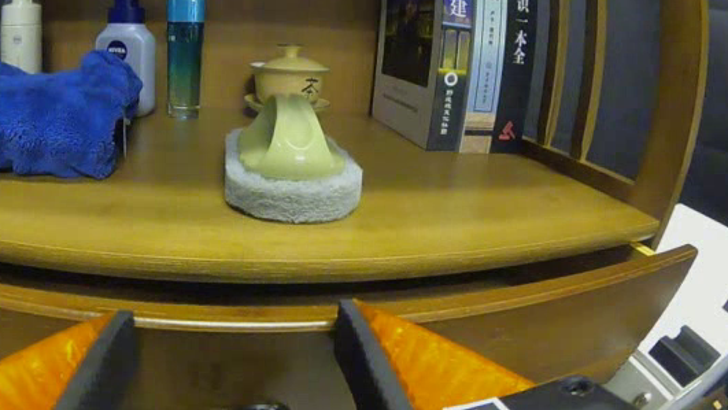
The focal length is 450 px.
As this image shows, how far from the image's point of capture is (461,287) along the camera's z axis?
21.0 cm

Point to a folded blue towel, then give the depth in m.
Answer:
[3, 117], 0.171 m

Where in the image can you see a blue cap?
(126,10)

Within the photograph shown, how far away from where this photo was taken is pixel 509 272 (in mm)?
219

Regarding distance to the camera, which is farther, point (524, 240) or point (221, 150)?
point (221, 150)

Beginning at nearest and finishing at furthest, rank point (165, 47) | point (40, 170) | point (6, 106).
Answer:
1. point (6, 106)
2. point (40, 170)
3. point (165, 47)

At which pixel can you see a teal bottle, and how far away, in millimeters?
(185, 50), 359 millimeters

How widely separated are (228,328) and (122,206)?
10.6 cm

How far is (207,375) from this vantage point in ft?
0.445

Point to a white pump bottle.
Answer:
(19, 22)

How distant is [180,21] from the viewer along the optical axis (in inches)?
13.39

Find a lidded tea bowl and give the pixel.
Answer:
(287, 73)

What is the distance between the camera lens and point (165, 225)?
18.6cm

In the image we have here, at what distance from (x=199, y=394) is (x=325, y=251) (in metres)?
0.084

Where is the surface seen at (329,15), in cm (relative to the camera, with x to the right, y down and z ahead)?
(-2.8, -23.3, 44.7)

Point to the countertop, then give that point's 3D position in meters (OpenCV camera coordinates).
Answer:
(439, 209), at (0.043, 0.004, 0.251)

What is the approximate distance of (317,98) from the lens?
1.384ft

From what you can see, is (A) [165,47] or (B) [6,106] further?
(A) [165,47]

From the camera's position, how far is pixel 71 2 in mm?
350

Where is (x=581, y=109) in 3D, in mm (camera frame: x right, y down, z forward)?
(177, -75, 318)

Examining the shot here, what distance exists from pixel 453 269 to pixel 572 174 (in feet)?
0.623

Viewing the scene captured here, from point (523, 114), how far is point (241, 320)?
33.3 centimetres

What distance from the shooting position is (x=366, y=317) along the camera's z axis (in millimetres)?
137
